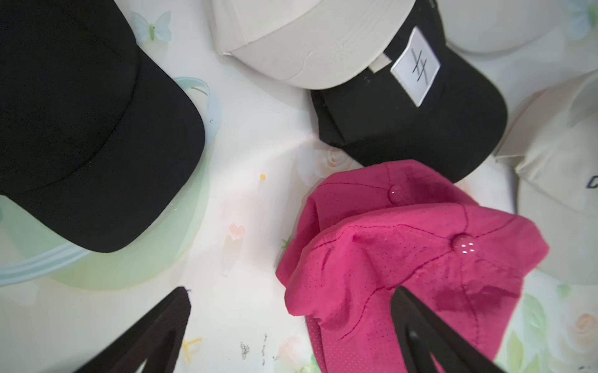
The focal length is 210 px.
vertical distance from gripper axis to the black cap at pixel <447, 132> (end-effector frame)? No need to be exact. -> 3 centimetres up
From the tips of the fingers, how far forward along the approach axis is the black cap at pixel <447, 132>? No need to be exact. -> 16 centimetres
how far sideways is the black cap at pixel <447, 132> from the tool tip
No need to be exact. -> 17 centimetres to the right
